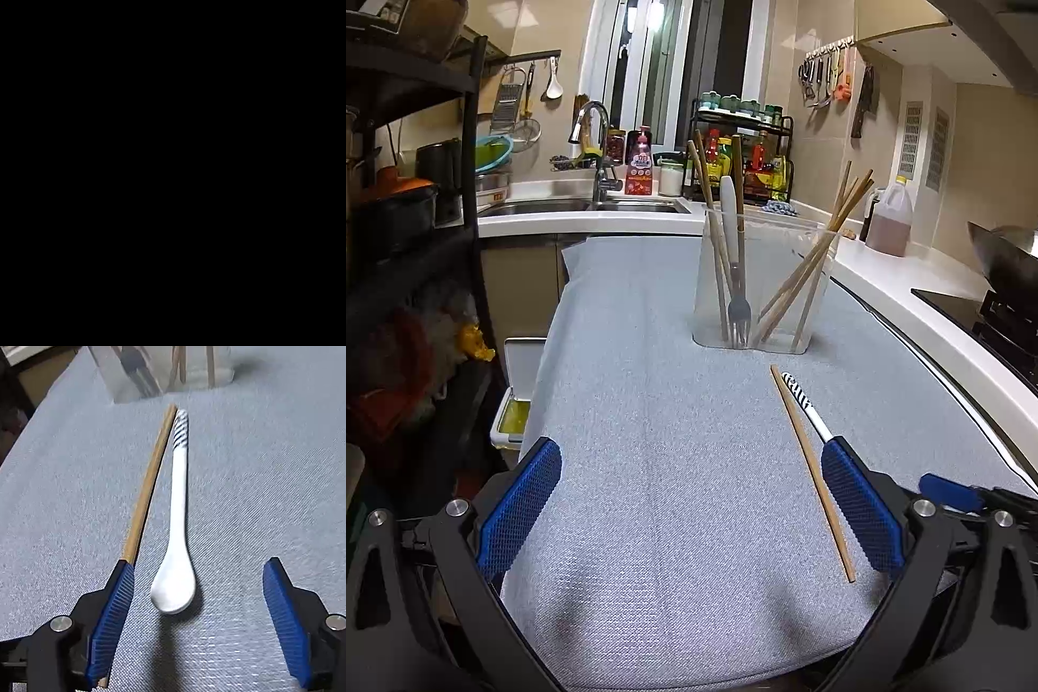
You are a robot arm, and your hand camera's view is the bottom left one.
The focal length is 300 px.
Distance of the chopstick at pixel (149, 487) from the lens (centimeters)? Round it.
21
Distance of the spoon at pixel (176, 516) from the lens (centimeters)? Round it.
18
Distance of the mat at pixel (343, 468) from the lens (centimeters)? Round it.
17
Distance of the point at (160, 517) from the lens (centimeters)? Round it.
19
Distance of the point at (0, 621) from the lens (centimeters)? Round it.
18
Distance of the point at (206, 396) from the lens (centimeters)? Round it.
27
